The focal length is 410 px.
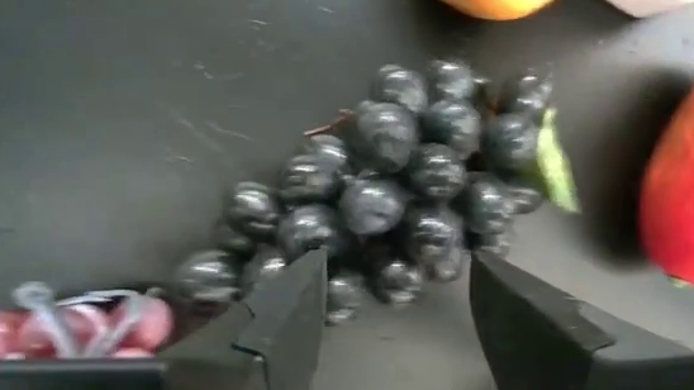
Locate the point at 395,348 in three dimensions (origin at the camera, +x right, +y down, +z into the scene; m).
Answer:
(0.020, 0.062, 0.164)

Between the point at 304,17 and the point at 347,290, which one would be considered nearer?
the point at 347,290

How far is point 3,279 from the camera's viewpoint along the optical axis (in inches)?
5.97

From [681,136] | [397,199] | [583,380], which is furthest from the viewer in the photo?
[681,136]

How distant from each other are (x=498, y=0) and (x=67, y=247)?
174 millimetres

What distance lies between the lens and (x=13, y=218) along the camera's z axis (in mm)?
153

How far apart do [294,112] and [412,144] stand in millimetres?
69

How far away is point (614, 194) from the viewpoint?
17.5 cm

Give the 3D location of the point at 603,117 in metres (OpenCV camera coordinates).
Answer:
(0.114, -0.035, 0.176)

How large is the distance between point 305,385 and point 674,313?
0.591 ft

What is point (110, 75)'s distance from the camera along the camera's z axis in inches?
6.24

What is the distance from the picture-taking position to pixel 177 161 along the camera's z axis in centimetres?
16.0

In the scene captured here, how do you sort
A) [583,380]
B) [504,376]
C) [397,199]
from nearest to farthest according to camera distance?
[583,380] → [504,376] → [397,199]

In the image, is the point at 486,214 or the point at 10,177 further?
the point at 10,177

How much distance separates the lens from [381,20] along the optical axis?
17.0cm

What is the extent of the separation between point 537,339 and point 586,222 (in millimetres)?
127

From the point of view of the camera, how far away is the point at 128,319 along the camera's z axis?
5.03 inches

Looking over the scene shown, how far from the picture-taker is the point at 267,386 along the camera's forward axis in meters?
0.06

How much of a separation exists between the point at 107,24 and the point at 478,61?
0.481 ft

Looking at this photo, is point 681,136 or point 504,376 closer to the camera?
point 504,376

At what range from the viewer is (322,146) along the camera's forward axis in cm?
11.8

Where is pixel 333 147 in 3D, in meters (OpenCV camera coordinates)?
(-0.004, -0.014, 0.118)

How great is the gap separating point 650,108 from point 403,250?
0.15m
